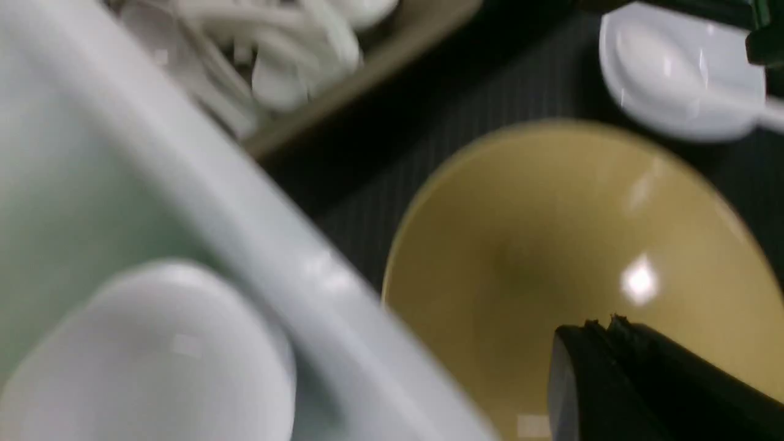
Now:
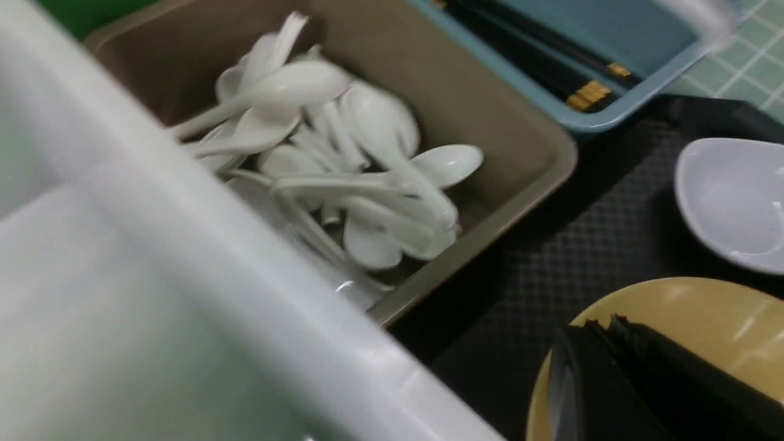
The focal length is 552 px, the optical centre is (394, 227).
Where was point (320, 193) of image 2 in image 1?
[230, 27]
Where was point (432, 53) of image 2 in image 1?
out of view
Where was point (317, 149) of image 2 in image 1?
out of view
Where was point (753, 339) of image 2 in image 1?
[641, 197]
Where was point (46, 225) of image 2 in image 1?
out of view
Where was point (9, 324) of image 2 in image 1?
out of view
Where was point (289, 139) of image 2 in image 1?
out of view
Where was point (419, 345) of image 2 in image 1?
[319, 188]
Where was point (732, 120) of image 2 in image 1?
out of view
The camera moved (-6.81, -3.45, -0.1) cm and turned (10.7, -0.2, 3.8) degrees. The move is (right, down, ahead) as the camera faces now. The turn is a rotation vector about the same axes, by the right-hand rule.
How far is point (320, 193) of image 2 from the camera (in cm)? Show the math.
Match in image 1: (230, 27)
Lens distortion: small
With the camera's turn undone = (230, 27) rotated by (-10.7, 0.2, -3.8) degrees = (231, 148)
Parallax in x = 231 - 320 = -89 px
Pixels from centre = 231 - 394 = -163 px
Depth = (focal length · move right - pixels from centre · move ahead) / parallax = (552 · (-6.81) - (-163) · (-0.1)) / (-89) = (-3759.12 - 16.3) / (-89) = -3775.42 / (-89) = 42.4 cm
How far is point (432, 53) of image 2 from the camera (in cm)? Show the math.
Match in image 1: out of view, so can't triangulate
Depth ≈ 43.9 cm
